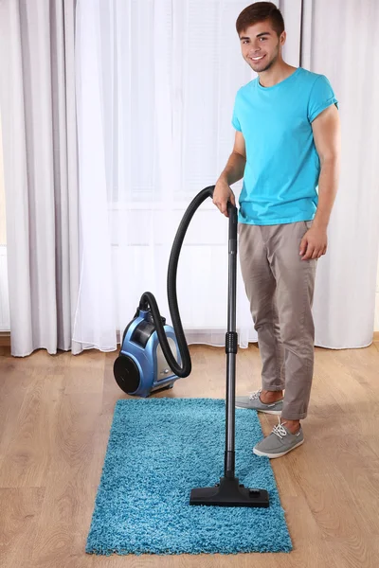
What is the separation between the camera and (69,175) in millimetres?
3578

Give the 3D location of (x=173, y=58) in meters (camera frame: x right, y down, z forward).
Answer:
(-0.08, -1.15, 3.54)

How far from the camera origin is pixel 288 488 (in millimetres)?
2307

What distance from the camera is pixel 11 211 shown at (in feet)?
11.8

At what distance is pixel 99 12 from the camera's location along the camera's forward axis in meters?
3.47

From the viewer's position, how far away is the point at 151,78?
3.57m

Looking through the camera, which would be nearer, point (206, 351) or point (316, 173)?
point (316, 173)

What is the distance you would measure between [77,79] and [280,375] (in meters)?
1.79

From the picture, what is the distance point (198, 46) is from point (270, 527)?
2.45 metres

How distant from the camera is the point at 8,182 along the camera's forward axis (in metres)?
3.58

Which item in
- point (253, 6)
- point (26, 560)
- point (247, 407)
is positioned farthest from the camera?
point (247, 407)

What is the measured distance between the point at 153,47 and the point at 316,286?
1513 mm

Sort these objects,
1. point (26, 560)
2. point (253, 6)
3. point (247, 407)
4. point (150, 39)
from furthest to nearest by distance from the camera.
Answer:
point (150, 39) > point (247, 407) > point (253, 6) > point (26, 560)

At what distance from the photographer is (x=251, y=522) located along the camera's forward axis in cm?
208

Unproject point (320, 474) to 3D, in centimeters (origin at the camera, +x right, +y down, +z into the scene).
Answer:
(45, 66, 240)

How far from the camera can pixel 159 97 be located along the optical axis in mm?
3559

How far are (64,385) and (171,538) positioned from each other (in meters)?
1.41

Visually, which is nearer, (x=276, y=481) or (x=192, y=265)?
(x=276, y=481)

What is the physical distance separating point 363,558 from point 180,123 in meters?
2.39

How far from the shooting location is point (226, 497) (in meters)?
2.19

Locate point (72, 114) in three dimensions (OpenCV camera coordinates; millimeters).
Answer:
(-589, -856, 3518)

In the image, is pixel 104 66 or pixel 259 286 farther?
pixel 104 66

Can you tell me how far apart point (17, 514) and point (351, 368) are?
77.7 inches
